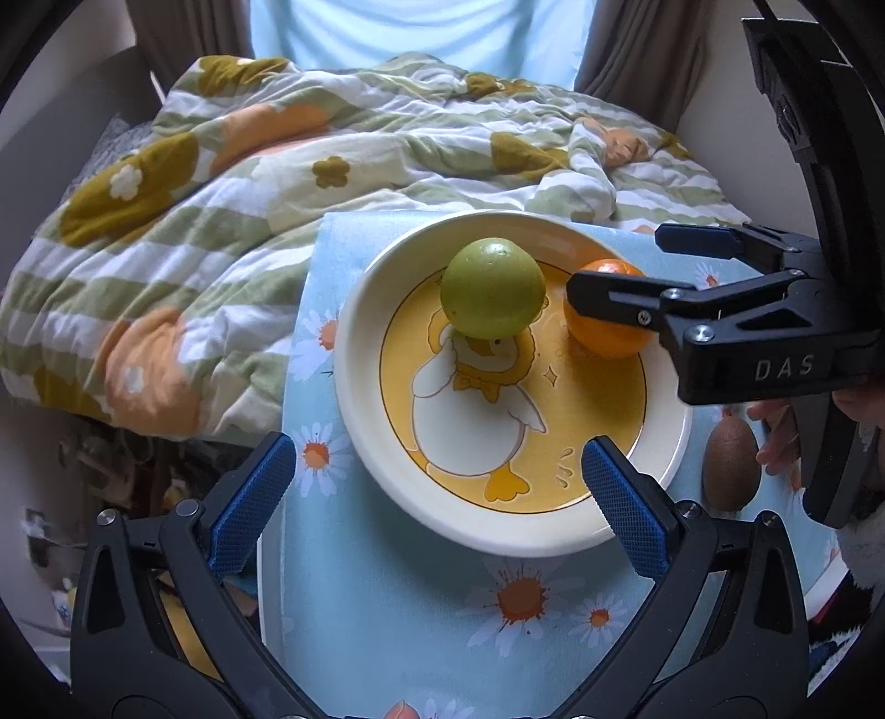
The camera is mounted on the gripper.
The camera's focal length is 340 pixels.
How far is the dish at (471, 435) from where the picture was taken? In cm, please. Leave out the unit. 16.9
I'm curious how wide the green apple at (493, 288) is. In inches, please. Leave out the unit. 2.0
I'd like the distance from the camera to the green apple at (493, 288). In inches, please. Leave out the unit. 6.3
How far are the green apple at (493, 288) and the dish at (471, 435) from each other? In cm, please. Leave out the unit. 7.4
